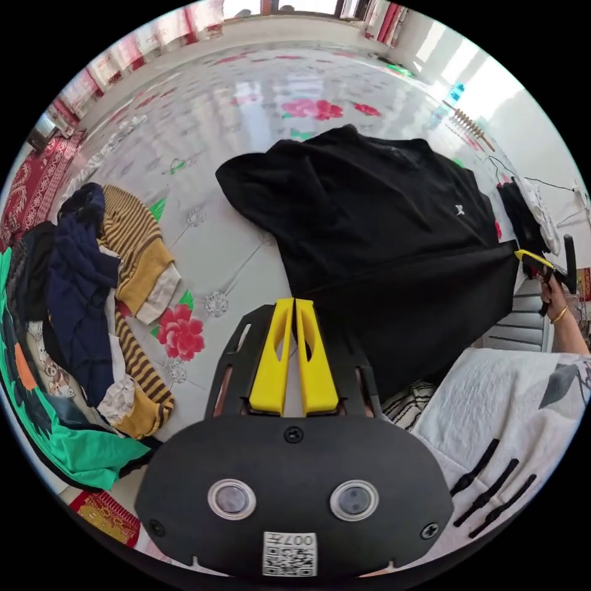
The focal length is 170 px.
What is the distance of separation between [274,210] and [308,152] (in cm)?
12.1

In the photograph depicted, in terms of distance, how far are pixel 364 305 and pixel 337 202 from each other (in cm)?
15.5

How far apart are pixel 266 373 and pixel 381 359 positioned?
20.6cm

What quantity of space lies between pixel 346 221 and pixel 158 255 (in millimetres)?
284

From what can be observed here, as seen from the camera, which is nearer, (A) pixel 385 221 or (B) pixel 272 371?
(B) pixel 272 371

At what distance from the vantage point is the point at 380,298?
22.7cm

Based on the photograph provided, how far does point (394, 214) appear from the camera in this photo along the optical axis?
9.06 inches

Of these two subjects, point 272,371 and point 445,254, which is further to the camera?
point 445,254

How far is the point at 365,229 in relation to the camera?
22.5 centimetres

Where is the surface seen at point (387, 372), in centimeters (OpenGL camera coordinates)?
(13.1, -10.5, -21.9)

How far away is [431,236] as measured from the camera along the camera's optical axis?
0.242 meters

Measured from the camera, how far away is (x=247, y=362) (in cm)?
7.6

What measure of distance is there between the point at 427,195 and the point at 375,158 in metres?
0.129

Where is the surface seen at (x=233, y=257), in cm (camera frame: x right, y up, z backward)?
(-8.8, 6.0, -22.7)

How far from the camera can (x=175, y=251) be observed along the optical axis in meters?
0.223

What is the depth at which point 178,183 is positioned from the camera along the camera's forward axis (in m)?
0.233

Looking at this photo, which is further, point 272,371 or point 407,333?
point 407,333

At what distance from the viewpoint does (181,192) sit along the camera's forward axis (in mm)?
231

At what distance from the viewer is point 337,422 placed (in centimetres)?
4.9

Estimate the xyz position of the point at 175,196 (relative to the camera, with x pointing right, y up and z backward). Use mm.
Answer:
(-217, 186, -230)

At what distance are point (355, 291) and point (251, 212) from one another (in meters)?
0.183
